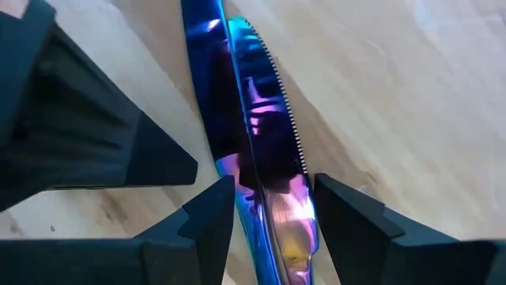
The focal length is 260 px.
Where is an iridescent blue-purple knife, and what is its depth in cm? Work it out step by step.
Pixel: (238, 84)
Opposite edges: (212, 151), (296, 128)
Apparent size = √((296 − 212)² + (151 − 128)²) = 87 px
Physical size ≈ 3.7 cm
Distance = focal length × physical size / apparent size = 260 × 3.7 / 87 = 11.1 cm
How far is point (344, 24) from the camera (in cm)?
9.1
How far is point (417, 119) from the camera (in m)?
0.092
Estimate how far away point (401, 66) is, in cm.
9.0
